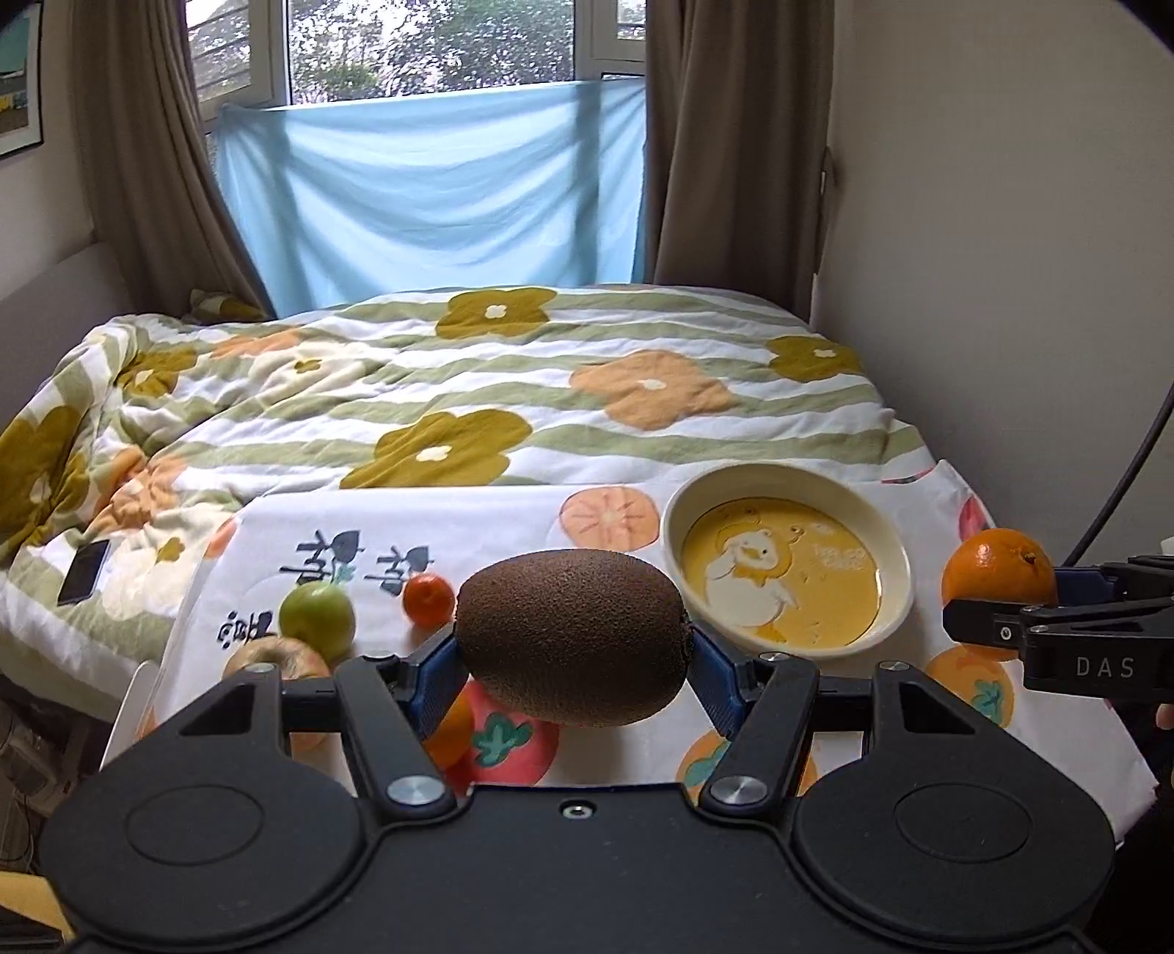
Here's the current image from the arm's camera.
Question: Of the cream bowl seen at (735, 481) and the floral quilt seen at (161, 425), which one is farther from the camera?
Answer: floral quilt

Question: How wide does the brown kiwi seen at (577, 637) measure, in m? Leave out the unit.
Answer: 0.057

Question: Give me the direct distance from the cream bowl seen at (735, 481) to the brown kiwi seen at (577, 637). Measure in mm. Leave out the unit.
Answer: 356

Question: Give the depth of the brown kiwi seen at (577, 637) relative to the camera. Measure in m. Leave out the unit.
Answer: 0.123

